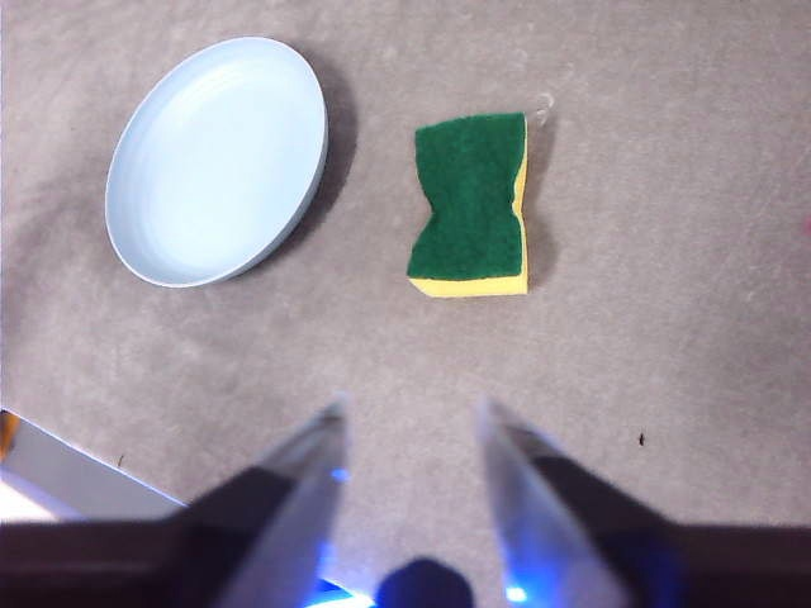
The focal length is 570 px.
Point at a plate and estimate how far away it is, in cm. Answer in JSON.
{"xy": [218, 157], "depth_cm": 44.3}
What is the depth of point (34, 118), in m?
0.573
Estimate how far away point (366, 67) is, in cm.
42.1
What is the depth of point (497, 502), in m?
0.118
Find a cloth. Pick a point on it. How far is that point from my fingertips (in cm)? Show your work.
Where the fingertips would meet: pixel (415, 412), depth ≈ 13.4 cm
Cloth: pixel (472, 204), depth ≈ 31.9 cm
Ahead = object depth − fingertip depth = 31.9 − 13.4 = 18.5 cm
Right of the fingertips ≈ 3.2 cm
Down from the fingertips ≈ -8.1 cm
Straight-line distance = √(ahead² + right² + down²) = √(18.5² + 3.2² + (-8.1)²) = 20.4 cm
